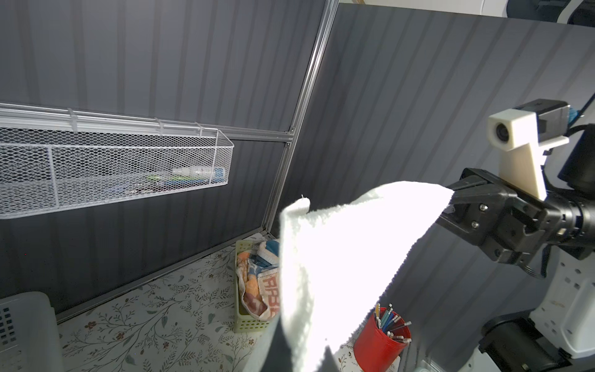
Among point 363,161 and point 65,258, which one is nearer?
point 65,258

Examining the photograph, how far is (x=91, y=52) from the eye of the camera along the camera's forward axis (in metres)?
0.370

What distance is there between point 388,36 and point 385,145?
0.320 metres

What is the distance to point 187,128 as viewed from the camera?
536 millimetres

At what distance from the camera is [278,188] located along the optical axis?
1.004 m

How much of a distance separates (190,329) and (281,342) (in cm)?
66.1

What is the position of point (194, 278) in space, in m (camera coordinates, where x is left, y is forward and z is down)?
(0.347, 0.699, 0.288)

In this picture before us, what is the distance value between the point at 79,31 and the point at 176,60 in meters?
0.154

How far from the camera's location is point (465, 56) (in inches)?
22.16

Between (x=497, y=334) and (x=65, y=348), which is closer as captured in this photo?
(x=497, y=334)

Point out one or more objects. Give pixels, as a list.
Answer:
- white towel (338, 257)

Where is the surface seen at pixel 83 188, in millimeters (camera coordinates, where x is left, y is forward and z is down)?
(362, 353, 3)

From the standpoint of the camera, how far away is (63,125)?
364 mm

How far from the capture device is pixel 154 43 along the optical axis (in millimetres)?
429

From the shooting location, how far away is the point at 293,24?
2.198 ft

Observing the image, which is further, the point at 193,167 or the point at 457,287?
the point at 457,287

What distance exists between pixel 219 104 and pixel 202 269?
1.721 ft

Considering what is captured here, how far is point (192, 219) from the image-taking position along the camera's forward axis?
71.8cm
